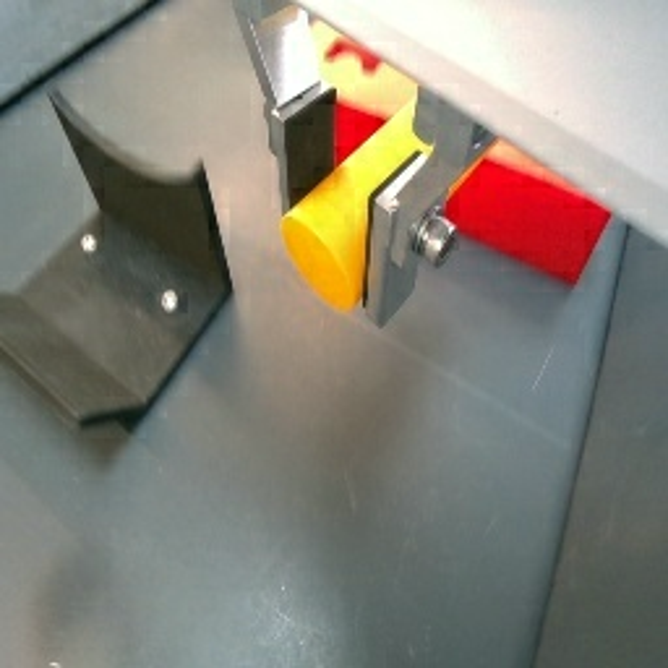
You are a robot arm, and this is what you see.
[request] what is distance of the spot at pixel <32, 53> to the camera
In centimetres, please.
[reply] Roughly 37.9 centimetres from the viewpoint.
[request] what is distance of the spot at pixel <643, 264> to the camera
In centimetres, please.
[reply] Roughly 24.3 centimetres from the viewpoint.
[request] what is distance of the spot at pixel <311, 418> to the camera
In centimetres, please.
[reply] Roughly 22.2 centimetres from the viewpoint.
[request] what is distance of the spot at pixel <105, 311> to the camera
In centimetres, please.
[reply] Roughly 25.0 centimetres from the viewpoint.
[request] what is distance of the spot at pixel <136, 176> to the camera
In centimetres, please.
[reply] Roughly 23.5 centimetres from the viewpoint.
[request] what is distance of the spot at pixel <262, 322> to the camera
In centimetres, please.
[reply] Roughly 25.2 centimetres from the viewpoint.
